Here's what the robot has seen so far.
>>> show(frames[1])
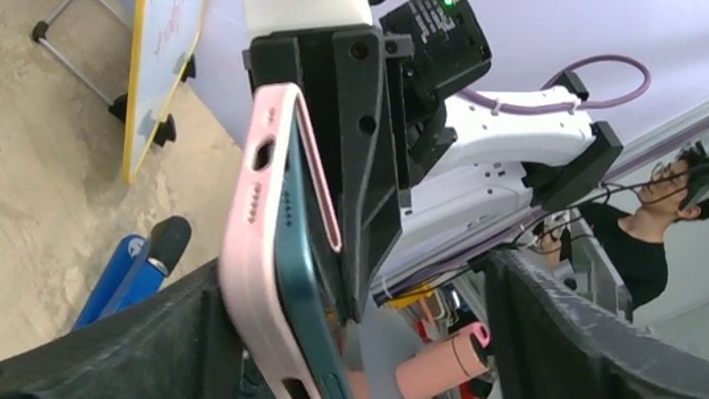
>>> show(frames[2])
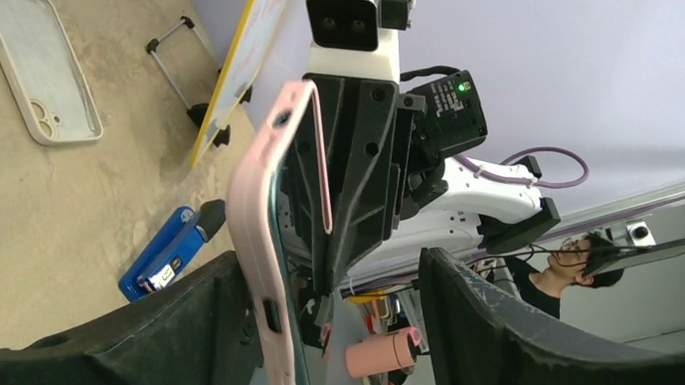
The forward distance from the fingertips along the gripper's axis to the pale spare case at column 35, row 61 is 26.8cm.
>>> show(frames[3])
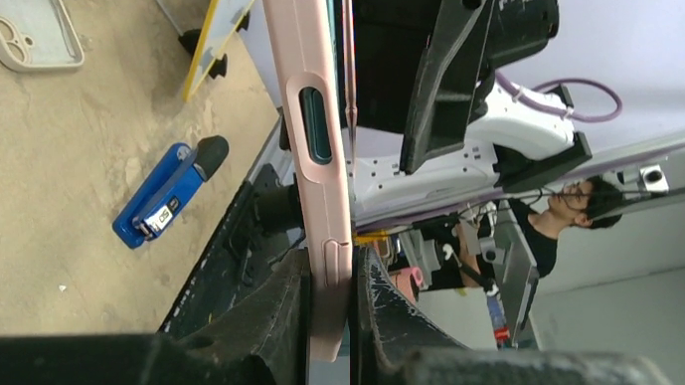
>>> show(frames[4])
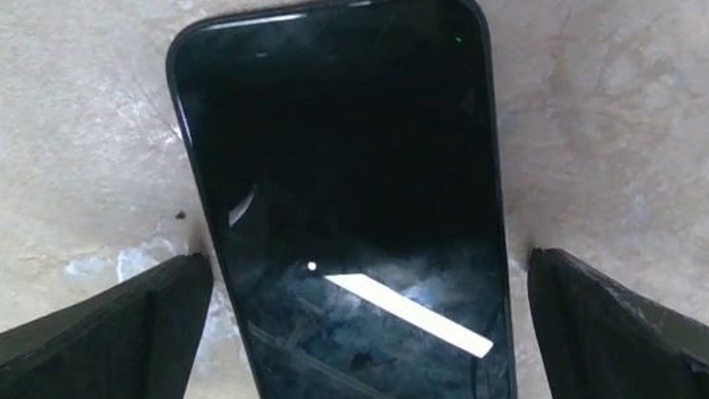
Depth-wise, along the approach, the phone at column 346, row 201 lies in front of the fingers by 0.6cm.
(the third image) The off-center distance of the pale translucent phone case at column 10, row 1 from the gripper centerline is 27.1cm to the left.
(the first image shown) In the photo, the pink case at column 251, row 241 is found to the left of the gripper.
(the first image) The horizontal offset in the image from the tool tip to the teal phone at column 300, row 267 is 1.3cm to the left.
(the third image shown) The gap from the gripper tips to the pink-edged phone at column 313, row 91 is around 7.5cm.
